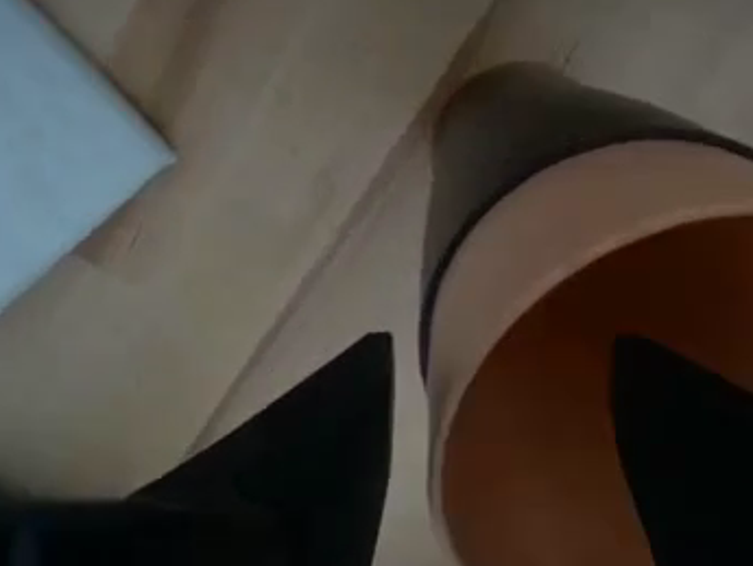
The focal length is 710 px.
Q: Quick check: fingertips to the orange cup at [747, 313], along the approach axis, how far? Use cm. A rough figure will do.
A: Something like 3 cm.
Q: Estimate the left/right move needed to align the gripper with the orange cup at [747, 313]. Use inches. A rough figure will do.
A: From here, 2 in right.
